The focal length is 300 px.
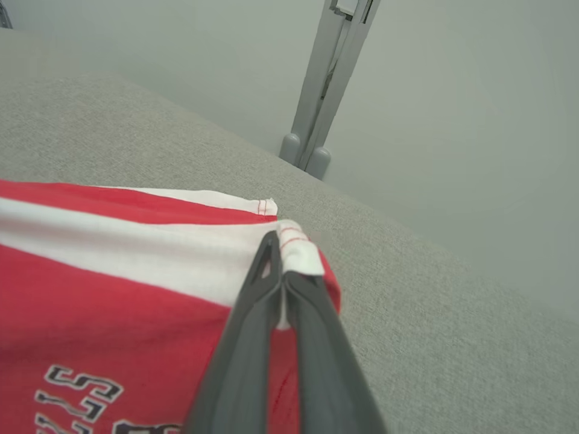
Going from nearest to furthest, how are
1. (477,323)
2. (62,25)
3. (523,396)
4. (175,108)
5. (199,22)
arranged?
(523,396) < (477,323) < (175,108) < (199,22) < (62,25)

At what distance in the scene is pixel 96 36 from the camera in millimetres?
692

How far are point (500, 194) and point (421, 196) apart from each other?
125 millimetres

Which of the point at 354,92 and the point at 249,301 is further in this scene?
the point at 354,92

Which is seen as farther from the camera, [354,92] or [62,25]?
[62,25]

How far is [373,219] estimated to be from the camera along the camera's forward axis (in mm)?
321

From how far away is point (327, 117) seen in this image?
57.9 centimetres

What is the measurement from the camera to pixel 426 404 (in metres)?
0.20

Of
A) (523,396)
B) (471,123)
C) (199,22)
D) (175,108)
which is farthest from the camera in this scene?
(199,22)

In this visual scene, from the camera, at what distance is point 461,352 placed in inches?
9.12

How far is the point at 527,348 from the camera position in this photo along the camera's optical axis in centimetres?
25.6

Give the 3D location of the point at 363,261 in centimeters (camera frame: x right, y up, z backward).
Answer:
(6.6, -3.9, -26.8)

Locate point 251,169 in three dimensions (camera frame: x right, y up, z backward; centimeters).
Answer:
(-4.0, 5.1, -31.6)

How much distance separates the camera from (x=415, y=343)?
0.23 meters

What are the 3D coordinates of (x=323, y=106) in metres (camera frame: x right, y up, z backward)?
(0.065, 0.210, -0.569)

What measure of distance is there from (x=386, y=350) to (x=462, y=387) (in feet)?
0.19

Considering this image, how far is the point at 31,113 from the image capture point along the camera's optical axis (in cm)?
28.4

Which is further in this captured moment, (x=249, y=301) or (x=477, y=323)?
(x=477, y=323)

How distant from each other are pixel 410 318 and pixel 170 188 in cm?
22.7

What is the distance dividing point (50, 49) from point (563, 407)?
685mm

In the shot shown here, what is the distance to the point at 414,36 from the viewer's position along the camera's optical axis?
444 millimetres

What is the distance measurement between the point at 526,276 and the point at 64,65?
84.0 cm

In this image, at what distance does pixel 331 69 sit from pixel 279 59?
0.323ft
